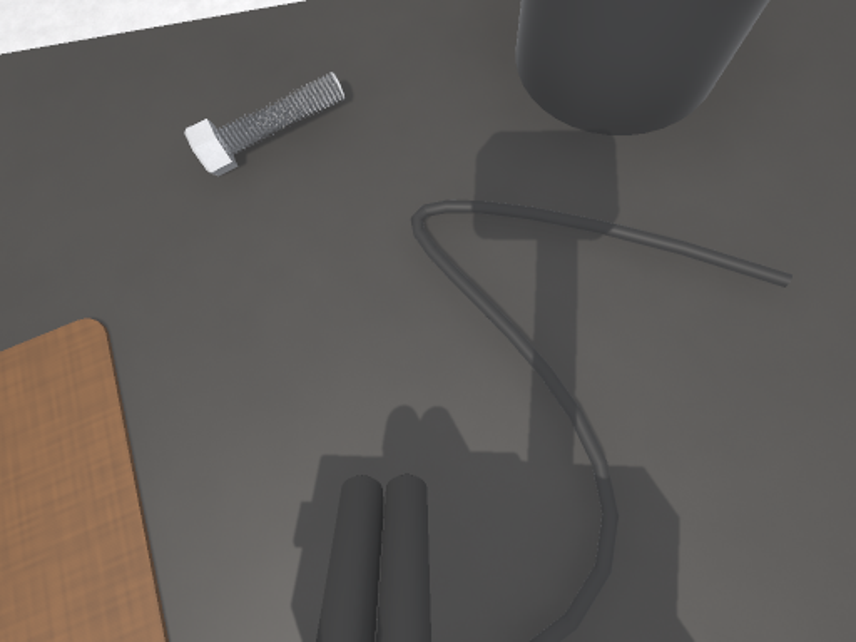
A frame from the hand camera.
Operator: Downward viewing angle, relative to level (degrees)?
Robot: approx. 72°
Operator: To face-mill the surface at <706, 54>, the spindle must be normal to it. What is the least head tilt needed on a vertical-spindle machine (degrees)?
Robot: approx. 90°
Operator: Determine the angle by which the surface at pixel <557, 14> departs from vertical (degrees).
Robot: approx. 0°
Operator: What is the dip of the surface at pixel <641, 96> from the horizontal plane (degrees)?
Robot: approx. 90°
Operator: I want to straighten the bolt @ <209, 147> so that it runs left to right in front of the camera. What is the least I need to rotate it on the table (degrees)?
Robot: approx. 29°
